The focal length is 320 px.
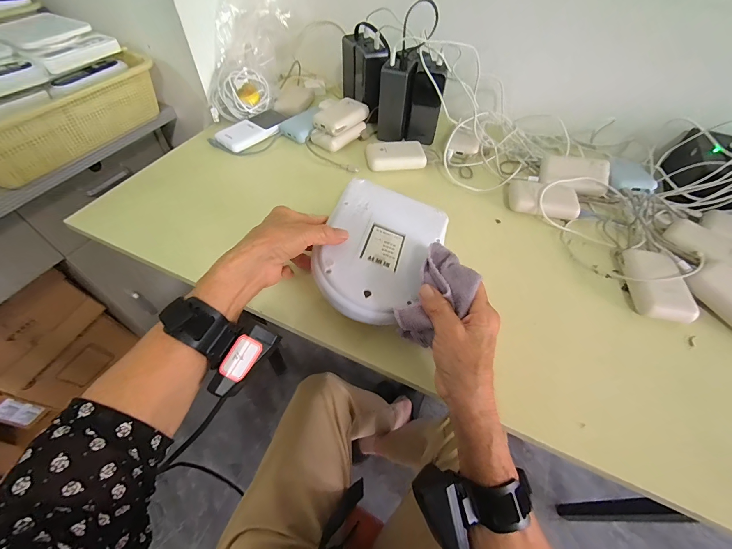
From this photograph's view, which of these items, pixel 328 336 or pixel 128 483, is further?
pixel 328 336

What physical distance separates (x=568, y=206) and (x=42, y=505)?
647mm

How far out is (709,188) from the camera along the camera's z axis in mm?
489

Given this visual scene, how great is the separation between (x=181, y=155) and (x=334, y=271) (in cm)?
43.9

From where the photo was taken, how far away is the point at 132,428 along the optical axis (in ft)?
0.76

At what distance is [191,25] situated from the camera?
567mm

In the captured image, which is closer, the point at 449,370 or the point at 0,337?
the point at 449,370

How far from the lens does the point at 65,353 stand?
32.91 inches

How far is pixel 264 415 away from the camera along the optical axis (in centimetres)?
101.0

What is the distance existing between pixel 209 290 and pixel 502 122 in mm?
607

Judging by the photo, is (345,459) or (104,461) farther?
(345,459)

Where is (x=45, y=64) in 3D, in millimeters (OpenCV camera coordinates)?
(-535, -350, 537)

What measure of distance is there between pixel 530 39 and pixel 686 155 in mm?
420

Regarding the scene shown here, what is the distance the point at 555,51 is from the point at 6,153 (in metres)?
1.06

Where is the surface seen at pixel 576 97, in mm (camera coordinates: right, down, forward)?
(523, -440, 799)

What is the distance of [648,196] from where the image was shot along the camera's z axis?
1.663 feet

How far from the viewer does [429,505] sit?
278 millimetres

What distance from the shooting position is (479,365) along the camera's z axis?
0.28m

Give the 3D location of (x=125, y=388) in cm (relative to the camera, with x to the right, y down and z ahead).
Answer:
(-17.7, 8.4, 23.7)

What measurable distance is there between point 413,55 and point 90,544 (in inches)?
27.87

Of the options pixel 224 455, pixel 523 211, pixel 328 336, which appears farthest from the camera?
pixel 224 455

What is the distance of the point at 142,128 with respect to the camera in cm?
67.1

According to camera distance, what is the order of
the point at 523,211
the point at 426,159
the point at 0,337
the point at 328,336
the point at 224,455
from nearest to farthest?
1. the point at 328,336
2. the point at 523,211
3. the point at 426,159
4. the point at 0,337
5. the point at 224,455
